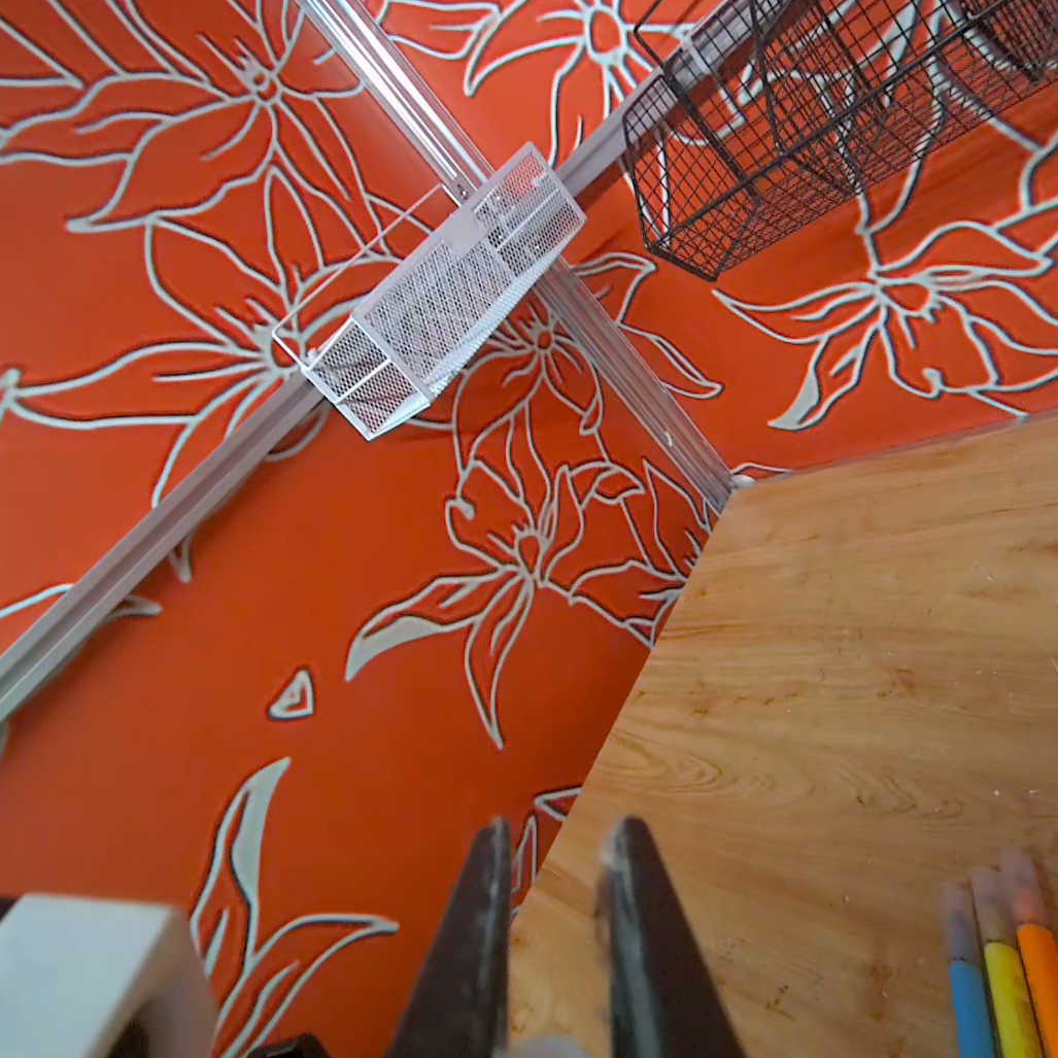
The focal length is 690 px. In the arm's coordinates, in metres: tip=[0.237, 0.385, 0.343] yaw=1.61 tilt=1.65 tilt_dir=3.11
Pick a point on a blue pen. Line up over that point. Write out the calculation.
Blue pen: at (959, 911)
Where the gripper would land: (554, 859)
Offset right in the image ~ -0.018 m, after correcting for the viewing angle (in raw pixels, the point is right of the landing spot)
Offset up in the image ~ 0.188 m, after correcting for the viewing angle (in raw pixels, the point is below the landing spot)
Image right, in the arm's axes = (cos(yaw), sin(yaw)) = (cos(1.61), sin(1.61)) = (-0.039, 0.999)
Image up, in the arm's axes = (-sin(yaw), cos(yaw)) = (-0.999, -0.039)
Move = offset right * image right + offset up * image up = -0.018 * (-0.039, 0.999) + 0.188 * (-0.999, -0.039) = (-0.187, -0.025) m
New position = tip + move = (0.237, 0.385) + (-0.187, -0.025) = (0.050, 0.360) m
Length of the move = sqrt((-0.187)**2 + (-0.025)**2) = 0.189 m
Lined up before moving (within 0.02 m)? 0.189 >= 0.02, so no
